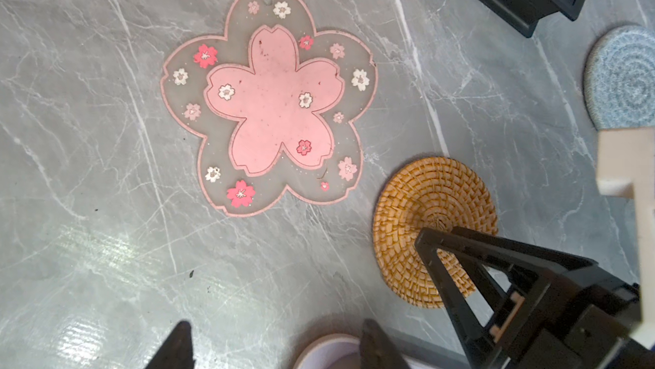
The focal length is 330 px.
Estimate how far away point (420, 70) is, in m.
0.26
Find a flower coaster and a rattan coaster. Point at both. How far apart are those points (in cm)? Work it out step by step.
Flower coaster: pixel (270, 89), depth ≈ 23.8 cm
Rattan coaster: pixel (436, 195), depth ≈ 25.9 cm
Gap across the image ≈ 14.7 cm
Depth gap = 25.9 − 23.8 = 2.1 cm
Total distance = √(gap across the image² + depth gap²) = √(14.7² + 2.1²) = 14.8 cm
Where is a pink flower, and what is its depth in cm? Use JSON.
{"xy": [240, 195], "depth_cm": 23.0}
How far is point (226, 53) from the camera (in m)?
0.23
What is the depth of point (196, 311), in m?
0.23
